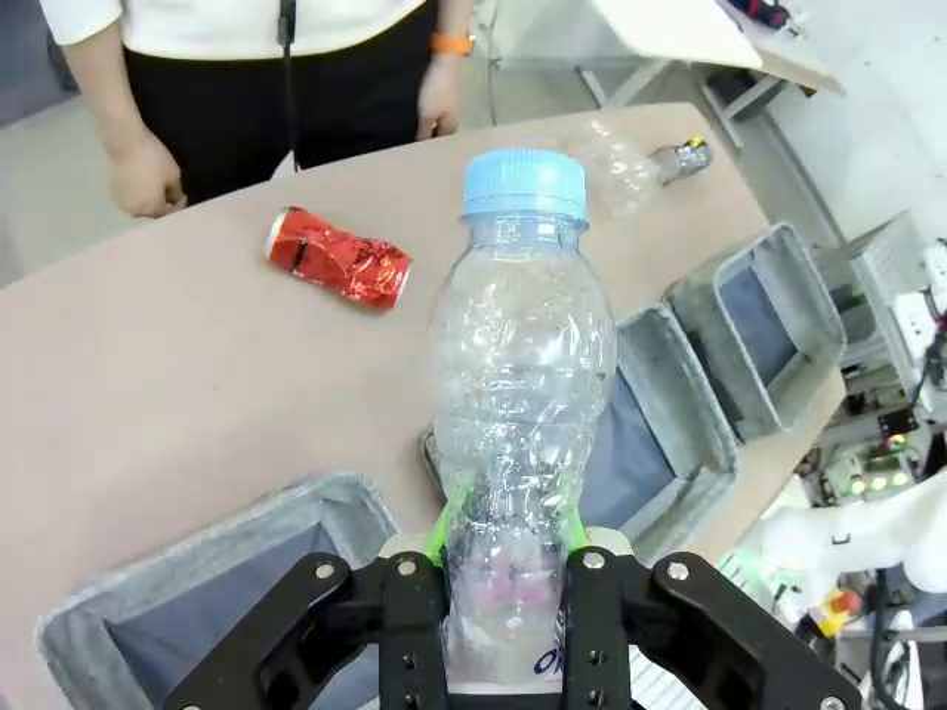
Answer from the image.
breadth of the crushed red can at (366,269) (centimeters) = 5.2
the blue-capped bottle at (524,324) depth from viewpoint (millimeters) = 103
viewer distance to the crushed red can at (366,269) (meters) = 0.449
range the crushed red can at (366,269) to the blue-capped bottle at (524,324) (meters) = 0.370
